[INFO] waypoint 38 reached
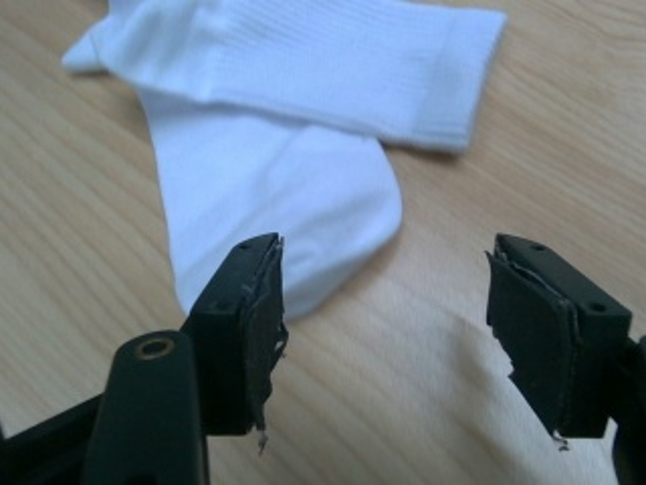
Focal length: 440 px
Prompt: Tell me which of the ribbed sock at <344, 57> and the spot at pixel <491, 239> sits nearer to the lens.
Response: spot at pixel <491, 239>

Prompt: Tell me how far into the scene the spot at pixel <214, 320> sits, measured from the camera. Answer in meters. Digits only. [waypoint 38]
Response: 0.070

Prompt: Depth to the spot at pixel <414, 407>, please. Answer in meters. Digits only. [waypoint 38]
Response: 0.126

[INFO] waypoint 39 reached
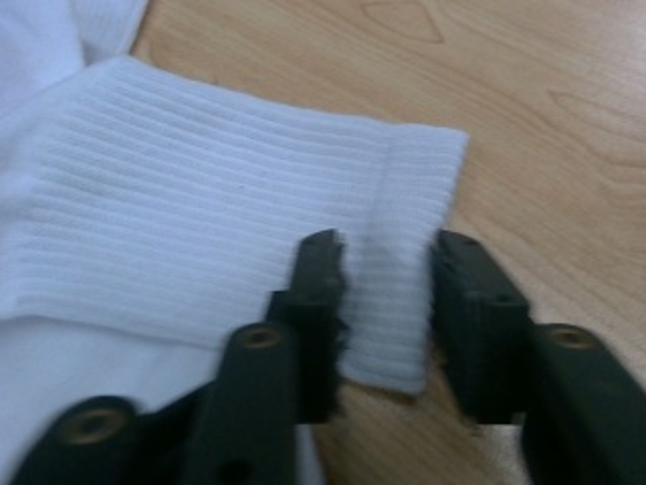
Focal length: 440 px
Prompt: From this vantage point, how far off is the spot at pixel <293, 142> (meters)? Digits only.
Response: 0.109

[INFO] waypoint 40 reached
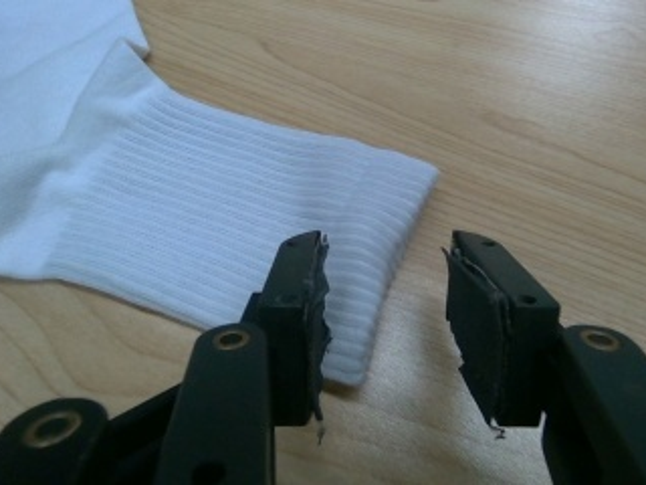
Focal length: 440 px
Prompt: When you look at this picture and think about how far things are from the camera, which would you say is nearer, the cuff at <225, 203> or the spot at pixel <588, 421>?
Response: spot at pixel <588, 421>

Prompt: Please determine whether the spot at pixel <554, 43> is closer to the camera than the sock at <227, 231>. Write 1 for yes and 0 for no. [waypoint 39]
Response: 0

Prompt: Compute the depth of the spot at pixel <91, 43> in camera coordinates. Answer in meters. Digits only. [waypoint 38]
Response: 0.206

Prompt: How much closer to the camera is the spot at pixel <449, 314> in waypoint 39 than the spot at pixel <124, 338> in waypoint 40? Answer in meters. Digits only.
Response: 0.049

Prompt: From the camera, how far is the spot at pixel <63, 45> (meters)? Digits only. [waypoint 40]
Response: 0.184

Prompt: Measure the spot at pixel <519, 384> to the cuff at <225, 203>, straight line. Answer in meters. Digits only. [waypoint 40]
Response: 0.105

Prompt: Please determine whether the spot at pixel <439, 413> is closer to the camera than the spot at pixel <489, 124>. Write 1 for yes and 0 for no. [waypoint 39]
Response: 1

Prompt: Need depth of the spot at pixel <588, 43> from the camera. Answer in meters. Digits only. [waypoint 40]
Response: 0.162

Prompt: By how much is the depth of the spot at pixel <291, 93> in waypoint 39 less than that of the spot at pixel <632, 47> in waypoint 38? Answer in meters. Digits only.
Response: 0.026

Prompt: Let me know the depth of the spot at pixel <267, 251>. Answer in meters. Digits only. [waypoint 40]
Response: 0.136

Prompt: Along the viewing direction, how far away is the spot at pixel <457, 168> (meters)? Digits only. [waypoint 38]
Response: 0.156

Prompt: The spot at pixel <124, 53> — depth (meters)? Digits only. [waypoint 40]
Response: 0.178

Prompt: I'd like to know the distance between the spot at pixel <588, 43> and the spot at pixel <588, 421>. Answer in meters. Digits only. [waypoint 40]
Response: 0.162

